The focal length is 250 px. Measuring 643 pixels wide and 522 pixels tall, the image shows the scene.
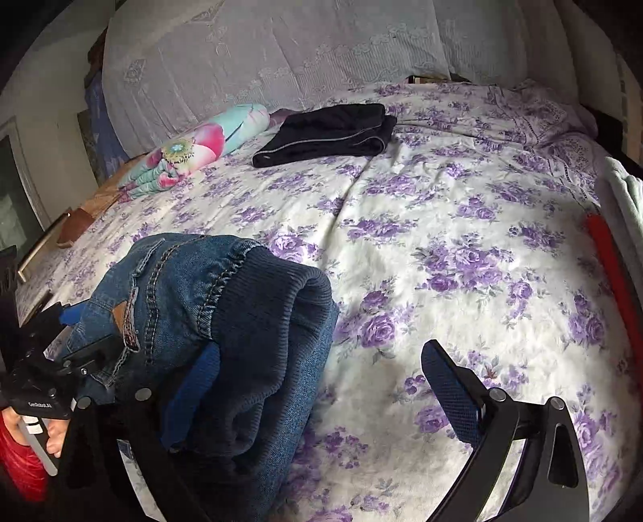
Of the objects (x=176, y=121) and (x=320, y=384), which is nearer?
(x=320, y=384)

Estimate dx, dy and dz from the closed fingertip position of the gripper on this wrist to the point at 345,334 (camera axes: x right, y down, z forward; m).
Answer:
(0.012, 0.000, 0.018)

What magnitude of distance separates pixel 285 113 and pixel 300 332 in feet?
2.740

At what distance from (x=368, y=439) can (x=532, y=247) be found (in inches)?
7.81

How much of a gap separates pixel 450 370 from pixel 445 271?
9.9 cm

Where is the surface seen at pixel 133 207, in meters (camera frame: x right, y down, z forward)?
(-0.509, -0.178, 0.503)

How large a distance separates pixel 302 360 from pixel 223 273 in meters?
0.055

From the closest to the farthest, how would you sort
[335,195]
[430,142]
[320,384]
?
[320,384]
[335,195]
[430,142]

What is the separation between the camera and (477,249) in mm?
172

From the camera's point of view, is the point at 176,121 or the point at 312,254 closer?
the point at 312,254

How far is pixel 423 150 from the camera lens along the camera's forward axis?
0.350 meters

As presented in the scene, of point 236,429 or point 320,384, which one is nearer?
point 236,429

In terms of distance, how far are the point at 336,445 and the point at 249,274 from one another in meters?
0.093

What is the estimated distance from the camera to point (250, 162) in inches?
19.89

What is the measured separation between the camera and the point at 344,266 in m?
0.191

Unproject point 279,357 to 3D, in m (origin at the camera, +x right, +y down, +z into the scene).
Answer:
(-0.017, 0.034, 0.094)

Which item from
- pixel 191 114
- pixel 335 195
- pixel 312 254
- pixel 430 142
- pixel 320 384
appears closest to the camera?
pixel 320 384

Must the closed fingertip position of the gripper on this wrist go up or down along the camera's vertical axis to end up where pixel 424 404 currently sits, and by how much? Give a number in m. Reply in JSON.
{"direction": "down", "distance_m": 0.029}

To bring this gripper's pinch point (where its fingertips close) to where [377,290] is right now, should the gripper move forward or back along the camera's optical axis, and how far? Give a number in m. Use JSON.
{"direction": "forward", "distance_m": 0.036}

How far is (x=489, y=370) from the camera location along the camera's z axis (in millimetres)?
104

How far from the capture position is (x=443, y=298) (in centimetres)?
14.7

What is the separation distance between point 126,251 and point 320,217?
1.118 ft

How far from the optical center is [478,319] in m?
0.128

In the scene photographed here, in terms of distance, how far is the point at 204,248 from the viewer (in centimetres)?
12.2

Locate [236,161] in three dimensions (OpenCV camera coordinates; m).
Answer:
(-0.209, -0.273, 0.532)

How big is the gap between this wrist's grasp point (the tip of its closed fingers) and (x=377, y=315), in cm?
4.1

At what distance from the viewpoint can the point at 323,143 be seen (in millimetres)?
415
